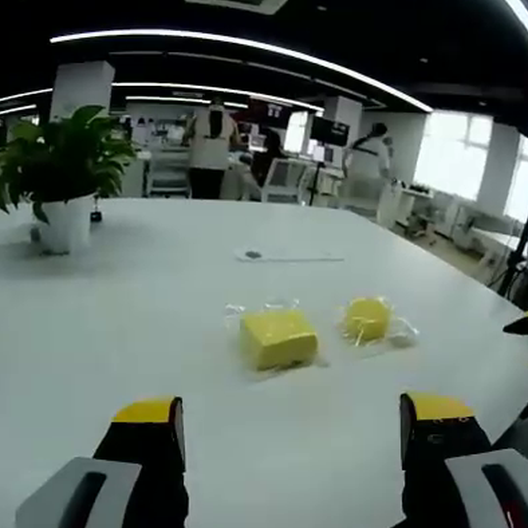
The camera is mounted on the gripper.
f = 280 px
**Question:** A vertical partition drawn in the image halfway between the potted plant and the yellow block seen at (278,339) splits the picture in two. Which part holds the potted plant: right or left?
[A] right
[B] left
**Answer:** [B]

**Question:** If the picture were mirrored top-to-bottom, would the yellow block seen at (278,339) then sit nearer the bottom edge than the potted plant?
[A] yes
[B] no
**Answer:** [B]

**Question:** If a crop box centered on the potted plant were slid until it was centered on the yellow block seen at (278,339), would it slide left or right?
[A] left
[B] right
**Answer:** [B]

